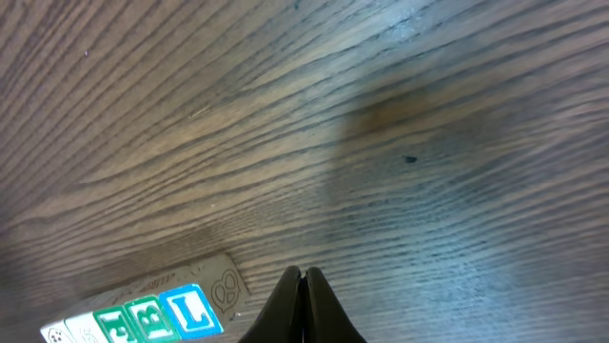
farther one between the point at (197, 33) and the point at (557, 83): point at (197, 33)
distance from camera to the point at (542, 46) (cm): 10.8
the point at (251, 203) depth from viewpoint (cm): 16.4
farther from camera (the point at (279, 201) vs the point at (90, 185)): point at (90, 185)
